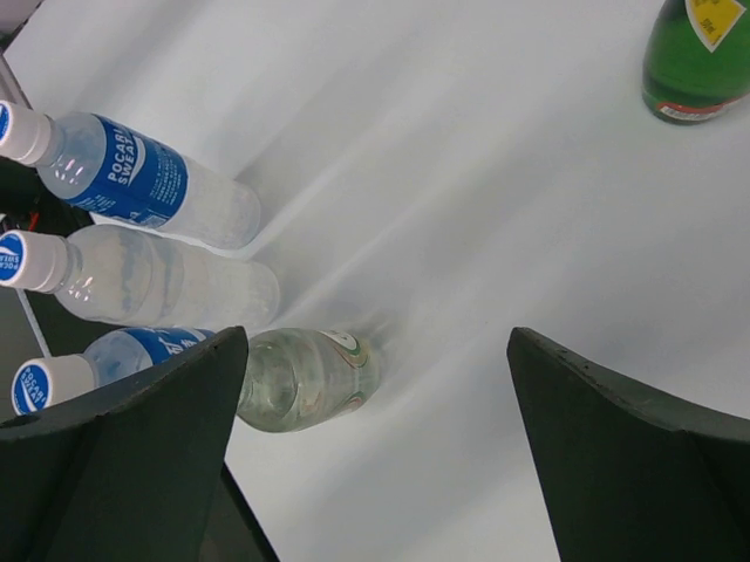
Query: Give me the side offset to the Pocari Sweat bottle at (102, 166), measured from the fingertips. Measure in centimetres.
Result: Around 17.0 cm left.
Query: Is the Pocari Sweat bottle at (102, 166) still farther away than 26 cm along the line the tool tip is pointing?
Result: No.
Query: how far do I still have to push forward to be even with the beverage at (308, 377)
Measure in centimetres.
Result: Something like 4.3 cm.
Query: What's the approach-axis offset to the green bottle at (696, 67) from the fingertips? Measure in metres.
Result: 0.169 m along the approach axis.
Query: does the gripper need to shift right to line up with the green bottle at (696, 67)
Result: Yes.
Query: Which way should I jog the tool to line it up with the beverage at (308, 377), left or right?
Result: The answer is left.
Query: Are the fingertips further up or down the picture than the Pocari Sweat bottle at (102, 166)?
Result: The fingertips are further down in the picture.
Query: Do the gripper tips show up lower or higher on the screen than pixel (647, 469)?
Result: In the picture, the gripper tips appear higher than pixel (647, 469).
